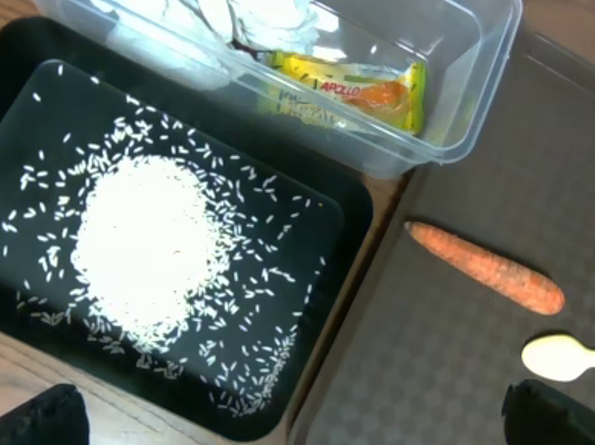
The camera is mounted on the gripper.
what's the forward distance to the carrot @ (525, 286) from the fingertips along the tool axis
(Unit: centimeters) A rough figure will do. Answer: 25cm
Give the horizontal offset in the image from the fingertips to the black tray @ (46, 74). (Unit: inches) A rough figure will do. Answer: 7in to the left
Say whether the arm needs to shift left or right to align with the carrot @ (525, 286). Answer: right
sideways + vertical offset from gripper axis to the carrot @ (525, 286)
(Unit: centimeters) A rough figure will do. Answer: 18cm to the right, 13cm down
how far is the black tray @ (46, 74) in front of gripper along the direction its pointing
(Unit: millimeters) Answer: 296mm
